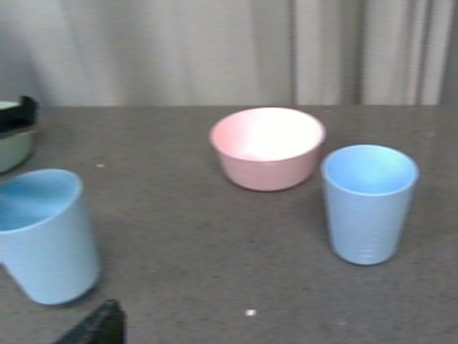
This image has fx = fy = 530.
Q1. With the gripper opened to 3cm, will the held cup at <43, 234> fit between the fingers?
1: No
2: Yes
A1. 1: No

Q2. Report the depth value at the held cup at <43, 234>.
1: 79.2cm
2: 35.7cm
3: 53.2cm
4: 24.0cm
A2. 2: 35.7cm

